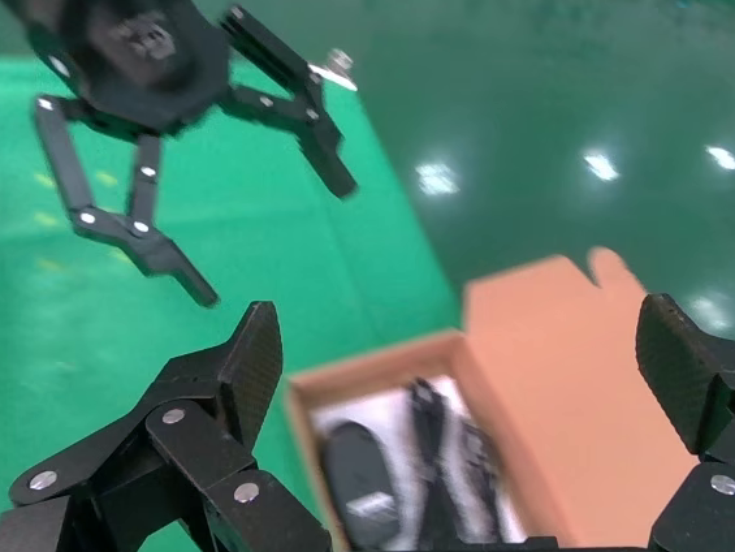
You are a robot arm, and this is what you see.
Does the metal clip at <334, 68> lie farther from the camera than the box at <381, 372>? Yes.
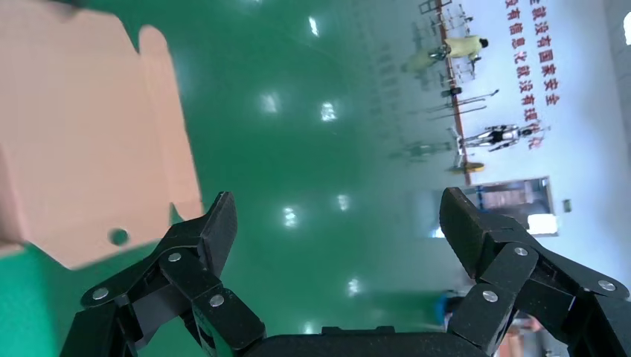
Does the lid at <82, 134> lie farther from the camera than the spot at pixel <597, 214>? No.
